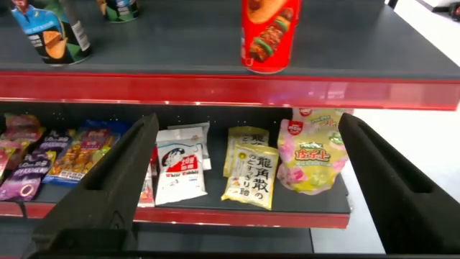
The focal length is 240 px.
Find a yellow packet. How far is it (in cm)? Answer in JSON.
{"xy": [252, 173], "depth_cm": 64.5}
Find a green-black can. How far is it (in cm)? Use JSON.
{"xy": [50, 29], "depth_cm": 28.8}
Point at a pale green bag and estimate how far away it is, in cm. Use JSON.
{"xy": [313, 155], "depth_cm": 55.8}
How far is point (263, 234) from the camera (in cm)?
92.0
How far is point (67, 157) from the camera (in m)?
0.682
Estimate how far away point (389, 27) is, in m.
0.392
